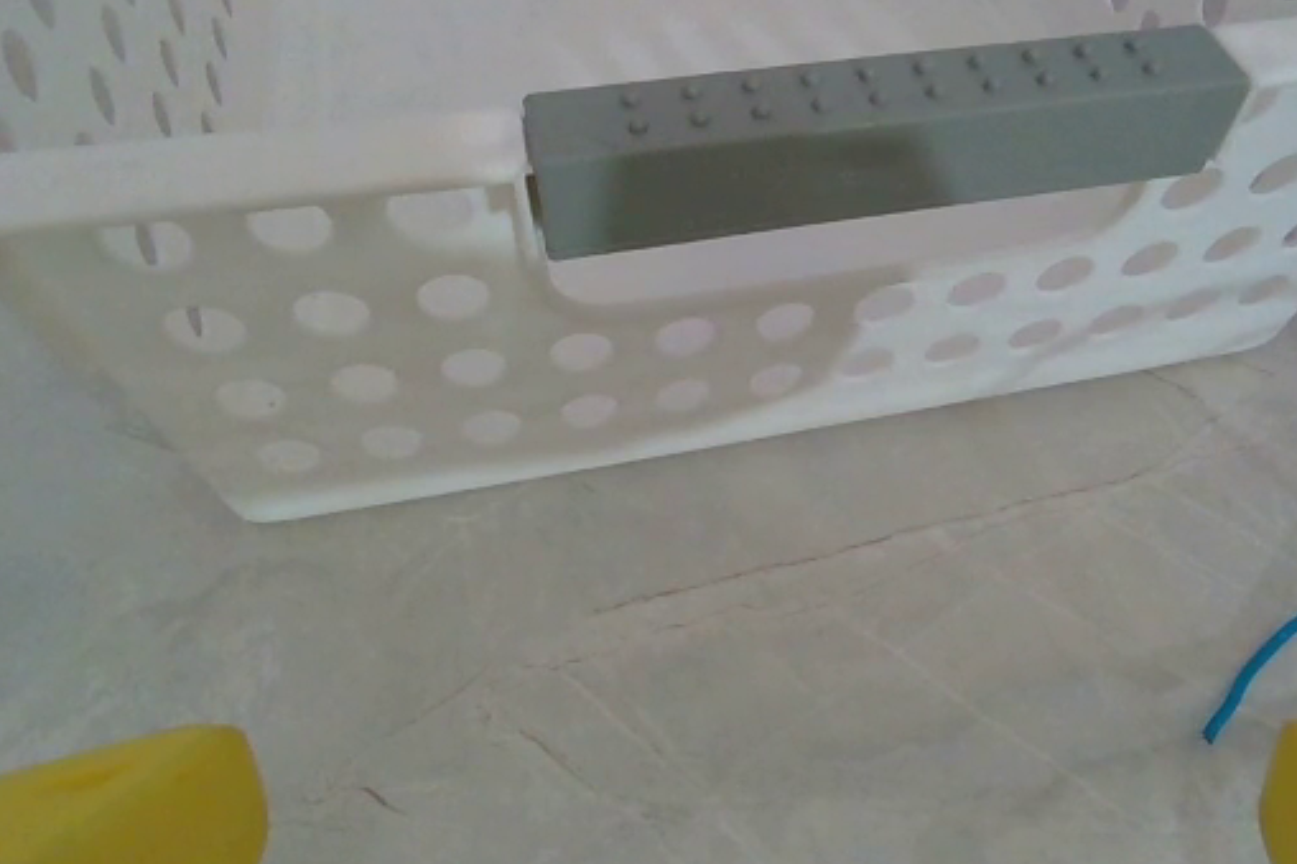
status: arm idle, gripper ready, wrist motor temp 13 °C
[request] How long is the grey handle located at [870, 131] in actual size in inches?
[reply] 3.1 inches
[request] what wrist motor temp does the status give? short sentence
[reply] The wrist motor temp is 13 °C.
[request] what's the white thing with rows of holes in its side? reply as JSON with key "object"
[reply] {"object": "plastic basket"}
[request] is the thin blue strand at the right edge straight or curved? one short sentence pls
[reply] It is curved.
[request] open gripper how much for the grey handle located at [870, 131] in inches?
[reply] 0.7 inches
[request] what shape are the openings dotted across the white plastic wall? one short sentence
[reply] They are round to oval.
